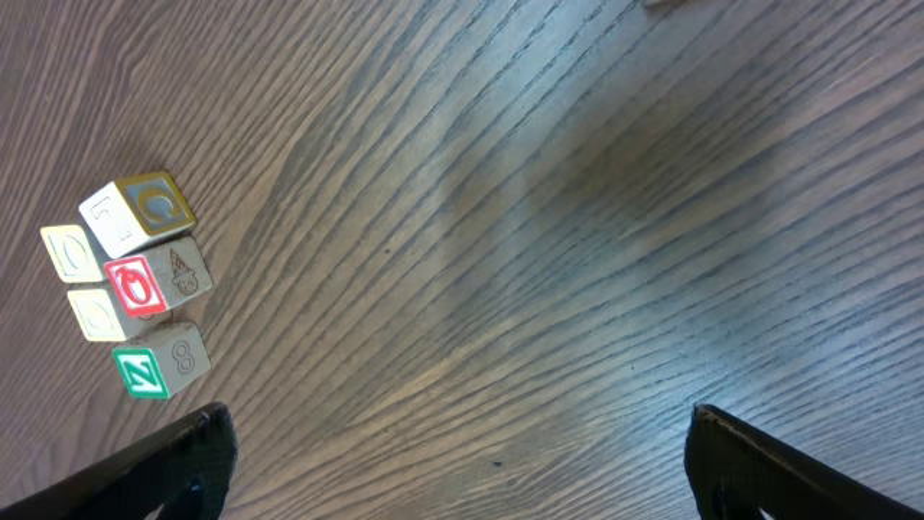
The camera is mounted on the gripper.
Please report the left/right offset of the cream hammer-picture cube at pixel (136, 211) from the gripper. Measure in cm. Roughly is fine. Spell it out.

left: fifteen centimetres

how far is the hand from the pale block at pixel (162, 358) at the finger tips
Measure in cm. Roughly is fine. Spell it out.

twenty-two centimetres

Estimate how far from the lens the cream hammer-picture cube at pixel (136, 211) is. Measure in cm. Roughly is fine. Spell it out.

twenty-one centimetres

